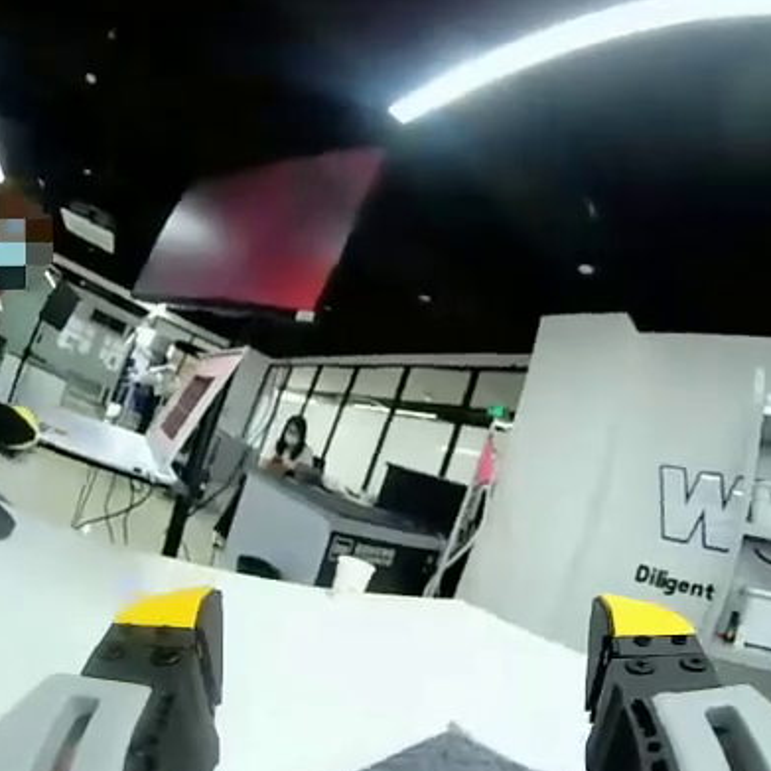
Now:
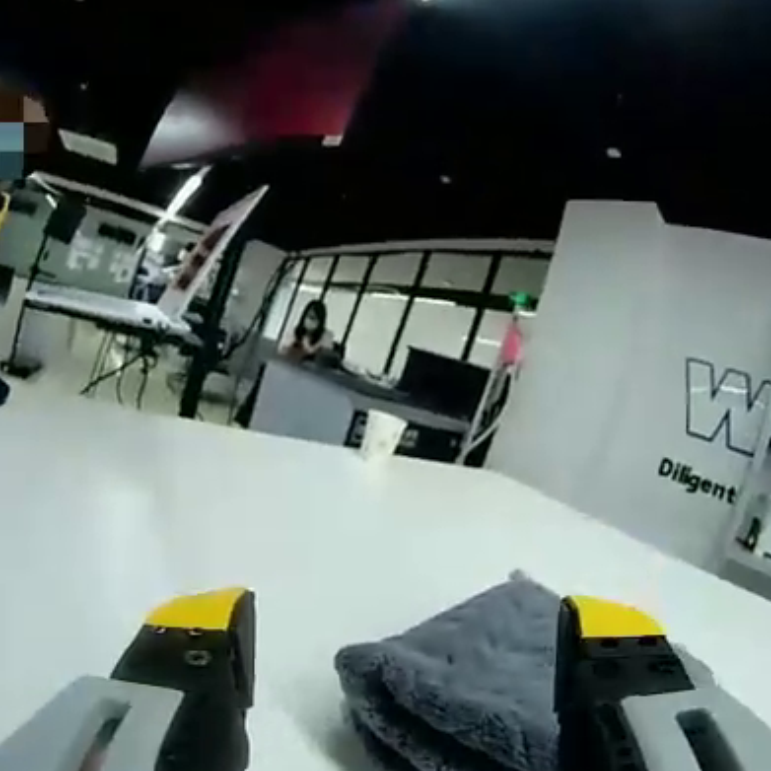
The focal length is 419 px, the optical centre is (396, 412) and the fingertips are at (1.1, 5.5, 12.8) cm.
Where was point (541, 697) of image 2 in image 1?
out of view
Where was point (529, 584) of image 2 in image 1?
[459, 737]
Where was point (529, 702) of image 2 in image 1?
out of view
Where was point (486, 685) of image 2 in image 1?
out of view
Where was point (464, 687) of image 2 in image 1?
out of view
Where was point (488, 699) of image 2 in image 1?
out of view
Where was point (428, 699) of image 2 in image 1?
out of view
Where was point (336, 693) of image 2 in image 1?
out of view
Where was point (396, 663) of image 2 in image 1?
out of view
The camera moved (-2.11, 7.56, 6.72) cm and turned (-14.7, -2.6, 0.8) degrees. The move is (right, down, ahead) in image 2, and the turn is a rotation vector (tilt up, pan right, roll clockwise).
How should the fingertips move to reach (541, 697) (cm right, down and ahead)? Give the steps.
In image 1: out of view, so can't triangulate
Depth by eye ≈ 13.9 cm
Right of the camera ≈ 6.1 cm
Down from the camera ≈ 12.0 cm
From the fingertips = (right, down, depth) - fingertips = (6.1, 12.0, 13.9) - (1.1, 5.5, 12.8) = (5.0, 6.5, 1.1) cm
Between the fingers? no
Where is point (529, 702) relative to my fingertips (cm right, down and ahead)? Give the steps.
In image 1: out of view, so can't triangulate
Depth by eye ≈ 13.3 cm
Right of the camera ≈ 5.4 cm
Down from the camera ≈ 11.8 cm
From the fingertips = (right, down, depth) - fingertips = (5.4, 11.8, 13.3) - (1.1, 5.5, 12.8) = (4.3, 6.3, 0.5) cm
Between the fingers? no
